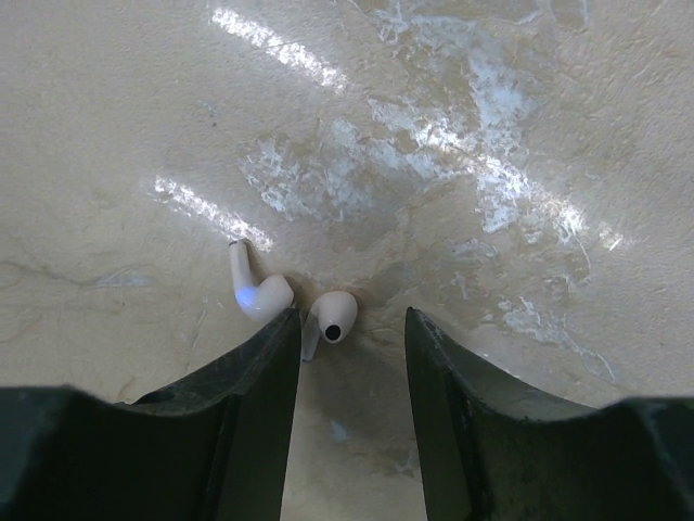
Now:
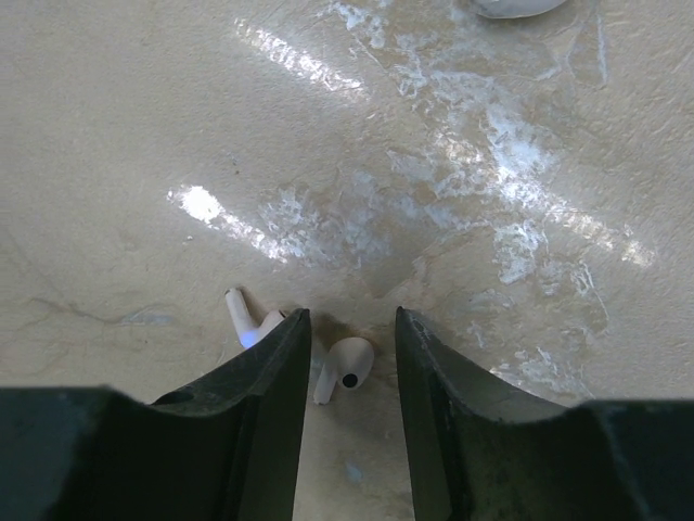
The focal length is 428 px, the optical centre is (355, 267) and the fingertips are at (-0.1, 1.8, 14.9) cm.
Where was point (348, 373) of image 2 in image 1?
[331, 325]
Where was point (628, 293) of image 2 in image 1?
[609, 240]
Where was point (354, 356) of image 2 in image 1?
[337, 310]
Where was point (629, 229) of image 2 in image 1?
[610, 175]
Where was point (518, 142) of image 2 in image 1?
[500, 88]
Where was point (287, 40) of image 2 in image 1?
out of view
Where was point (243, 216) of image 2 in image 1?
[222, 170]
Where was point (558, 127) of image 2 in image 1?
[540, 72]
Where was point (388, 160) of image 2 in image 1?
[369, 108]
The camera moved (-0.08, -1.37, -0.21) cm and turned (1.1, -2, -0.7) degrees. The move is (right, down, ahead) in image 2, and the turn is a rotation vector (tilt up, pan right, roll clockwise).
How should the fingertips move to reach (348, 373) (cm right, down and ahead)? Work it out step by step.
In image 1: (331, 325)
Lens distortion: small
Without the rotation = (331, 325) rotated by (-1.1, 2, 0.7) degrees = (345, 333)
Shift in y = 333 − 373 = -40 px
Pixels from centre = 333 − 267 = 66 px
Depth = (focal length × move down − pixels from centre × move ahead) ÷ shift = (428 × (-1.37) − 66 × (-0.21)) ÷ (-40) = (-586.36 − (-13.86)) ÷ (-40) = -572.5 ÷ (-40) = 14.3 cm
Right of the camera = (x − centre x) × depth ÷ focal length = (348 − 355) × 14.3 ÷ 428 = -0.2 cm
Down from the camera = (y − centre y) × depth ÷ focal length = (373 − 267) × 14.3 ÷ 428 = 3.5 cm
From the fingertips = (right, down, depth) − fingertips = (-0.2, 3.5, 14.3) − (-0.1, 1.8, 14.9) = (-0.1, 1.7, -0.6) cm
Would closing now pinch that exact spot? yes
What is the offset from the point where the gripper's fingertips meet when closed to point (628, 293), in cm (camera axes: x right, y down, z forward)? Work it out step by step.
In image 1: (609, 240)
Lens distortion: small
Without the rotation = (609, 240) rotated by (-1.1, 2, 0.7) degrees = (630, 251)
Shift in y = 251 − 293 = -42 px
Pixels from centre = 251 − 267 = -16 px
Depth = (focal length × move down − pixels from centre × move ahead) ÷ shift = (428 × (-1.37) − (-16) × (-0.21)) ÷ (-42) = (-586.36 − 3.36) ÷ (-42) = -589.72 ÷ (-42) = 14.0 cm
Right of the camera = (x − centre x) × depth ÷ focal length = (628 − 355) × 14.0 ÷ 428 = 8.9 cm
Down from the camera = (y − centre y) × depth ÷ focal length = (293 − 267) × 14.0 ÷ 428 = 0.9 cm
From the fingertips = (right, down, depth) − fingertips = (8.9, 0.9, 14.0) − (-0.1, 1.8, 14.9) = (9.0, -0.9, -0.9) cm
Would closing now pinch that exact spot? no
